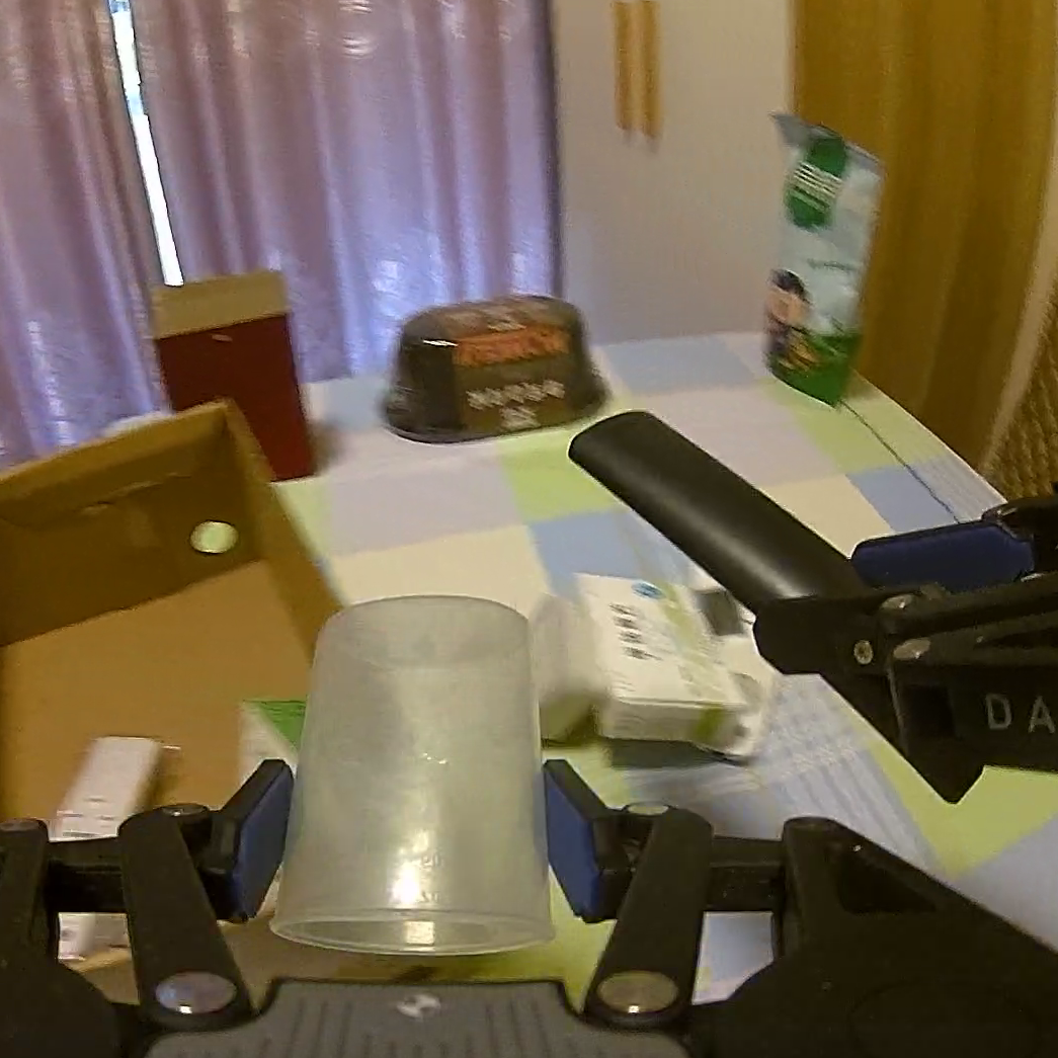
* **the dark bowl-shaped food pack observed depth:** 612 mm
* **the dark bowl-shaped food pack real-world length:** 176 mm
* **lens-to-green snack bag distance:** 539 mm
